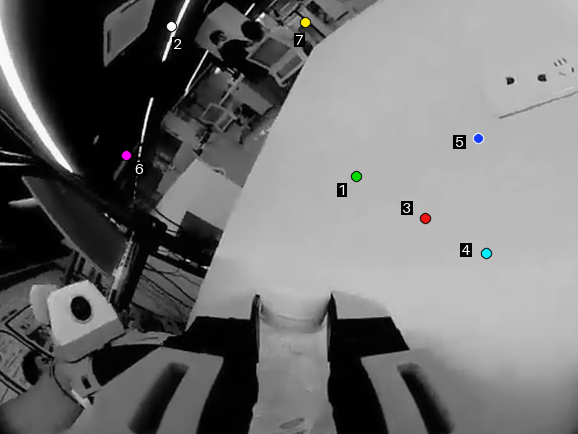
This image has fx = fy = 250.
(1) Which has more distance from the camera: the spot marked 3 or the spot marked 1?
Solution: Between the spot marked 1 and the spot marked 3, the greater distance from the camera belongs to the spot marked 1.
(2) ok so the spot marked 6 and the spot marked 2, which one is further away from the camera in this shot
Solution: From the camera's viewpoint, the farther of the spot marked 6 and the spot marked 2 is the spot marked 6.
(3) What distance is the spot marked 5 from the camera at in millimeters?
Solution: In this image, the depth of the spot marked 5 is roughly 142 millimetres.
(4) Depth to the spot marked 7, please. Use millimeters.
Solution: The spot marked 7 sits 2639 millimetres from the camera.
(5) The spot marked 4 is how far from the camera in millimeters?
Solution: Along the camera's viewing axis, the spot marked 4 is 113 millimetres out.
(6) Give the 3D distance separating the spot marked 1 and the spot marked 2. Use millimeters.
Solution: The 3D distance between the spot marked 1 and the spot marked 2 comes to 5191 millimetres.
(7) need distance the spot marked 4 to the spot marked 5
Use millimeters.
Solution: The vector from the spot marked 4 to the spot marked 5 has a length of 93 millimetres.
